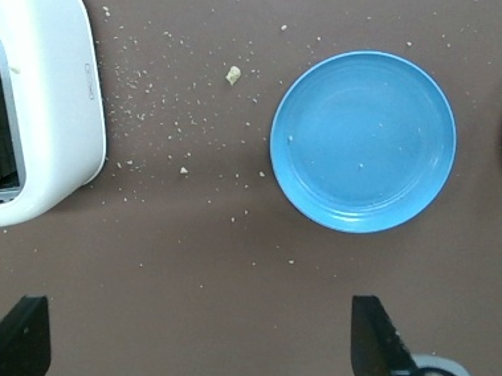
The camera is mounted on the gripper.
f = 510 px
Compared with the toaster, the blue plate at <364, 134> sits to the right in the photo.
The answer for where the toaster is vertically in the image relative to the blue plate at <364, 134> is up.
